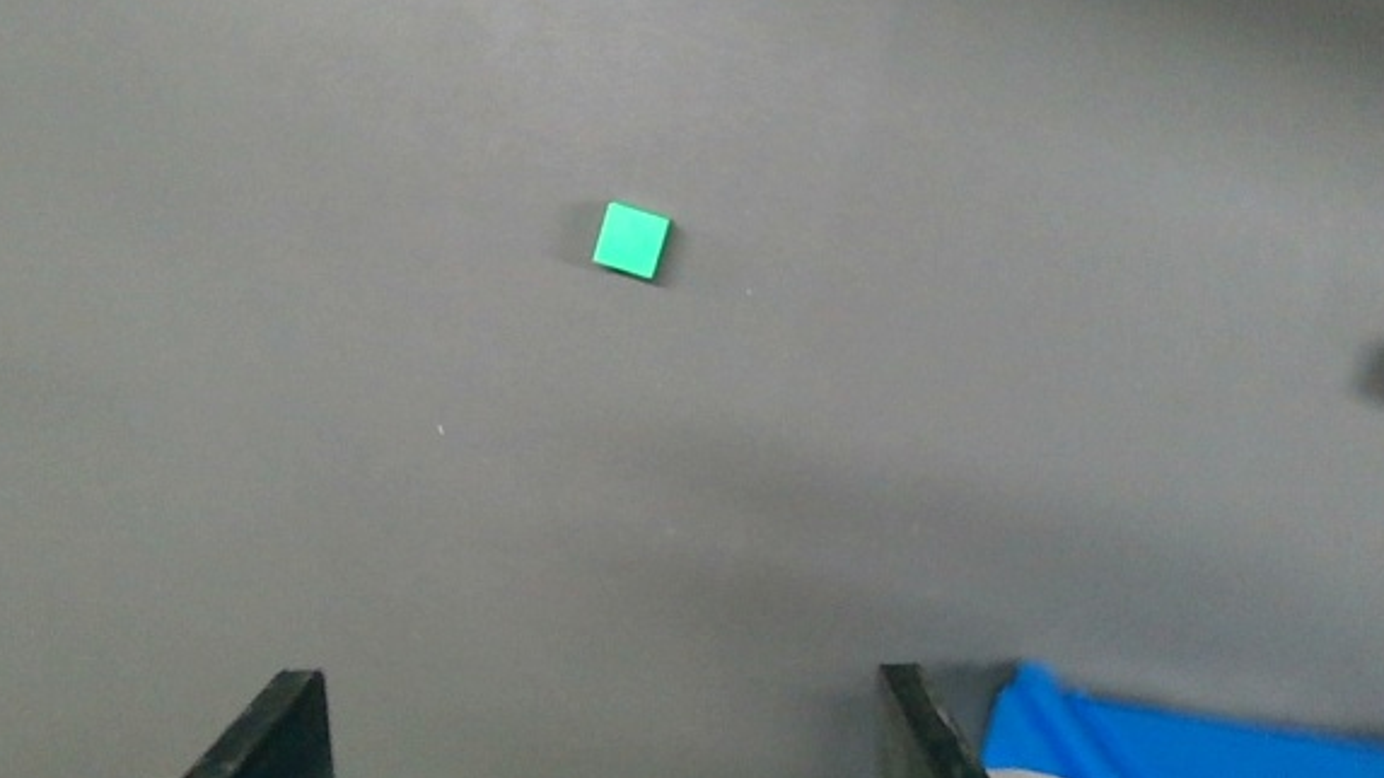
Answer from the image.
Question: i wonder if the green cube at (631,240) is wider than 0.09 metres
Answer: No

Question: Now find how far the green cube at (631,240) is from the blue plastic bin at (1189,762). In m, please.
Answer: 0.449 metres

